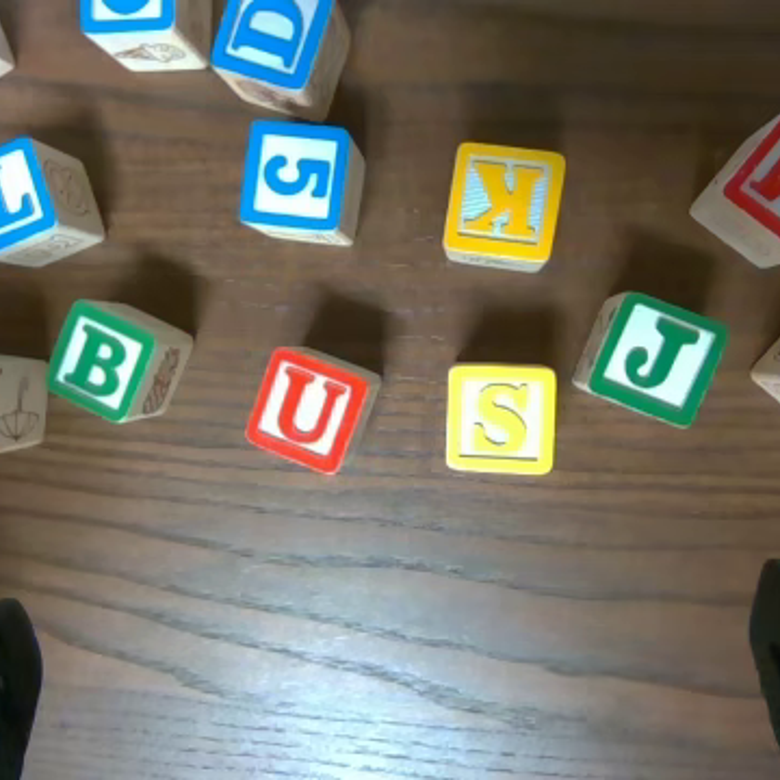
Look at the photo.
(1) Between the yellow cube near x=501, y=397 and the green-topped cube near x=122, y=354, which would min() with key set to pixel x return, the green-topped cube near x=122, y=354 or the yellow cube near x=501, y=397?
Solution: the green-topped cube
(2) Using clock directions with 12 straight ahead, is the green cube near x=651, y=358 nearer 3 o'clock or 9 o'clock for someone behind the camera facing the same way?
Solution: 3 o'clock
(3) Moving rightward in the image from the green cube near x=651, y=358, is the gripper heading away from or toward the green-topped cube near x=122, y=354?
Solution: away from
